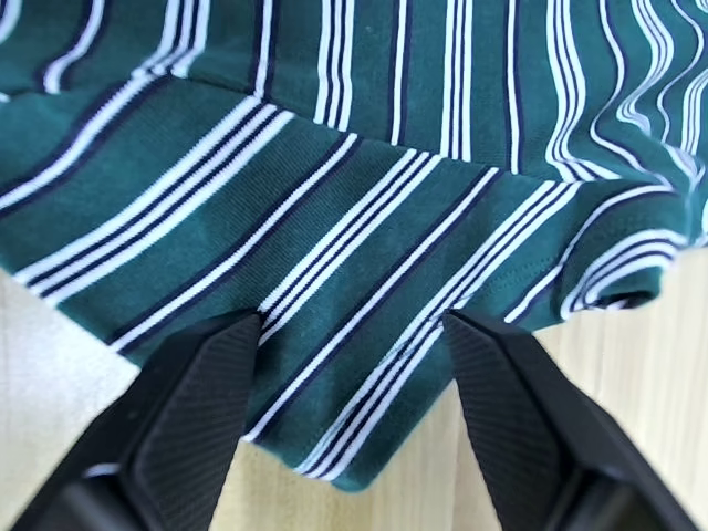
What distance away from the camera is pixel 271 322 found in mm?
100

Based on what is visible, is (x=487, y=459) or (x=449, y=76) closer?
(x=487, y=459)

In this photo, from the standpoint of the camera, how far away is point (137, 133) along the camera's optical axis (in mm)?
85

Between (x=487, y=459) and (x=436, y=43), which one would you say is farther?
(x=436, y=43)

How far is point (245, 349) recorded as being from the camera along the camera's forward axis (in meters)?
0.08

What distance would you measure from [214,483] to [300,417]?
0.112 ft

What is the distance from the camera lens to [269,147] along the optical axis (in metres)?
0.10

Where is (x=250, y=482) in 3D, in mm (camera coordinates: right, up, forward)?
(-31, -59, 101)

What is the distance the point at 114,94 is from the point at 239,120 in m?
0.03

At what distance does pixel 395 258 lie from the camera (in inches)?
4.36

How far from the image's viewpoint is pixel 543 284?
12.5 centimetres

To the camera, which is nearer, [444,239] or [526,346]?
[526,346]

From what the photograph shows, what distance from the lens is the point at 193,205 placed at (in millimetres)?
92

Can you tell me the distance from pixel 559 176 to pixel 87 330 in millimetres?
161

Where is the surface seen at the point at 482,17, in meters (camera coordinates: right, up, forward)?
(0.045, 0.095, 0.118)

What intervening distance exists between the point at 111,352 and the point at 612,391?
0.606 feet

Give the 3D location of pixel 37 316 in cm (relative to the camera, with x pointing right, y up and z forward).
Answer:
(-8.0, -0.8, 8.4)

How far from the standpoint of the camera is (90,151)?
0.08 m

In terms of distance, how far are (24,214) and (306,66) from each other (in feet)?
0.27

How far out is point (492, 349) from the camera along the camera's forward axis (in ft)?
0.23

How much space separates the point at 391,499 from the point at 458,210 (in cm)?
10.1
